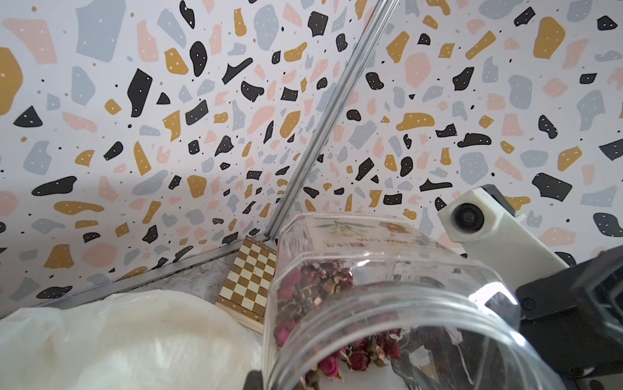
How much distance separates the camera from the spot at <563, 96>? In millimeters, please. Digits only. 571
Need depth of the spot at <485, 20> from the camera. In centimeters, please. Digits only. 60.9
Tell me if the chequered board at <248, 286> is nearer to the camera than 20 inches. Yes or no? no
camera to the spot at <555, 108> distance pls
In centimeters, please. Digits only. 57.6
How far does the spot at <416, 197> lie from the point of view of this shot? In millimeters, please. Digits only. 687
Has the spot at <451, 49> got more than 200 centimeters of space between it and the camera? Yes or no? no
